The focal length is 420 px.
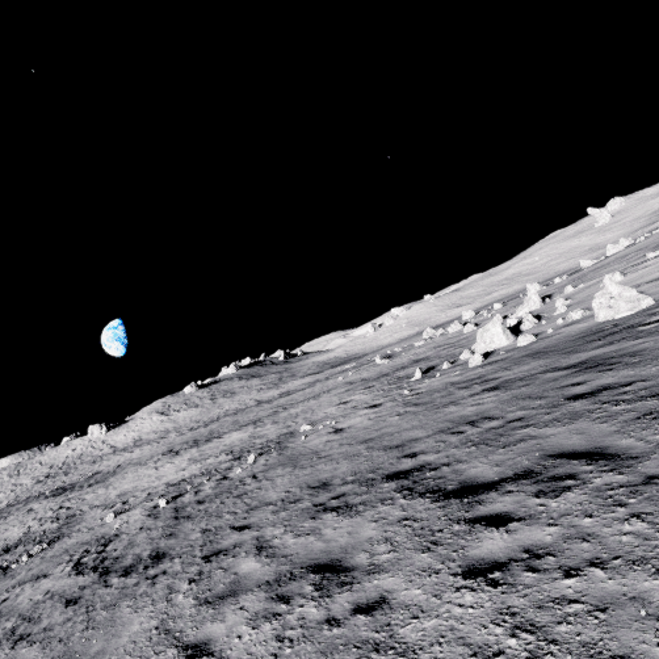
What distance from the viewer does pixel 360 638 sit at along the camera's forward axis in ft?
13.7

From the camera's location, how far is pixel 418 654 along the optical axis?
3706mm

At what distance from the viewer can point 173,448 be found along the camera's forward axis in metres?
38.8

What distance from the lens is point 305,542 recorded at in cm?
704

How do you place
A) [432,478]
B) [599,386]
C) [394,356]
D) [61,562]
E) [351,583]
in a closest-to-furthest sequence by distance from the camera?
[351,583] → [432,478] → [599,386] → [61,562] → [394,356]

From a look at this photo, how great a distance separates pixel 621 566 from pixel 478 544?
1524mm

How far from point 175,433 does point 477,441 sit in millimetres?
54277

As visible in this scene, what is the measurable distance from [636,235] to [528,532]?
8266cm

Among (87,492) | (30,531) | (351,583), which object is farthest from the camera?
(87,492)

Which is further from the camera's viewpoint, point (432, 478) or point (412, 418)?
point (412, 418)

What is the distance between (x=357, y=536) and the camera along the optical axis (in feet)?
21.4

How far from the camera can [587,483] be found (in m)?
5.52

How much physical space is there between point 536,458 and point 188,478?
1735 centimetres

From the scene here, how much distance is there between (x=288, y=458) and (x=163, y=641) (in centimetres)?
920

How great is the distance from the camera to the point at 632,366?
9.61m

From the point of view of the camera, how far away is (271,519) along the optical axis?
29.4ft

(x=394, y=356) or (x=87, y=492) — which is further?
(x=394, y=356)

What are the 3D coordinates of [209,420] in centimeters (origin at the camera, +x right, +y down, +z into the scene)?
(-1632, 1255, 5508)

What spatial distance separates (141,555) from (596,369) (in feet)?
39.9

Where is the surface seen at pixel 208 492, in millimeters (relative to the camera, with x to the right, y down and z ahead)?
(-4386, 5924, 14556)

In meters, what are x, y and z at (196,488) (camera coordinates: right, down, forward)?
(-5.38, 6.47, 16.27)

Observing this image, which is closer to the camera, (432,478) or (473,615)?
(473,615)

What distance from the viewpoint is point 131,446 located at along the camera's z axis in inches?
2360
